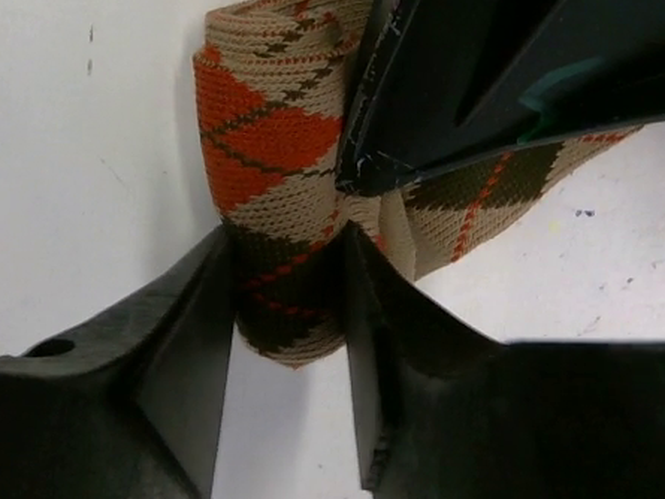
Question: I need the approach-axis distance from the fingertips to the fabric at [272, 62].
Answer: 9 millimeters more.

